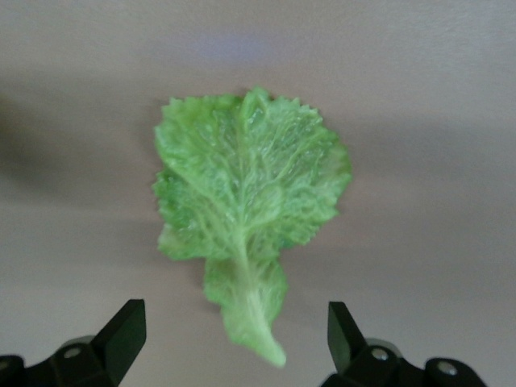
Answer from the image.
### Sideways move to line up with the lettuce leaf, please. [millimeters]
right by 6 mm

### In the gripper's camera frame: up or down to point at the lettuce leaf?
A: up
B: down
A

